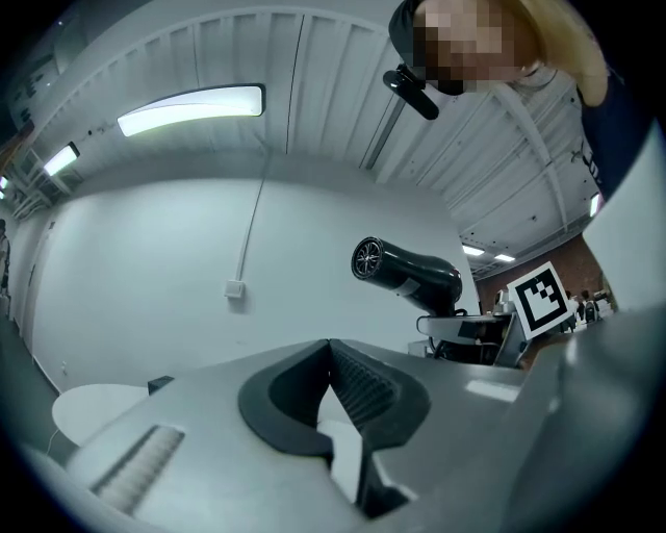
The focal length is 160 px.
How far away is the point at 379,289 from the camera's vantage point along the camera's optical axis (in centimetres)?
96.1

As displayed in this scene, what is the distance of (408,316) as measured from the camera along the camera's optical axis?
943mm

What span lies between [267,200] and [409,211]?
122.2cm

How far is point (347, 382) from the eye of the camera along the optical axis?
3.39 inches

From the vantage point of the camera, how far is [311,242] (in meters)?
0.96

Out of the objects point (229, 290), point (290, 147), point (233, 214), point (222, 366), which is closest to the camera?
point (222, 366)

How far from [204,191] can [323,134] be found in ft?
3.47

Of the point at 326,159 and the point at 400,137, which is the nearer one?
the point at 400,137

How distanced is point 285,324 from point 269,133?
1.48 metres

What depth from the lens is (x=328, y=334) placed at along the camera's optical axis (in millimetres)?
785

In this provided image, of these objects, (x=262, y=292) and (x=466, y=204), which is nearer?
(x=262, y=292)

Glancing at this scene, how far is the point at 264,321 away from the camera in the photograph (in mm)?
730

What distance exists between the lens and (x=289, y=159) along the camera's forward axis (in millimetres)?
1206

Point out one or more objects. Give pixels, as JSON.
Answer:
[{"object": "hair dryer", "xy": [407, 272]}]

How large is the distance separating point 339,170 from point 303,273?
3.443 ft

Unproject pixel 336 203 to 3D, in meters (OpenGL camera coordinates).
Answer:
(0.027, 0.477, -1.134)

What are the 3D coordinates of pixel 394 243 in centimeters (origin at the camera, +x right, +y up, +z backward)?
(47.0, 18.0, -114.0)

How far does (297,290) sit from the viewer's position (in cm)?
82.8
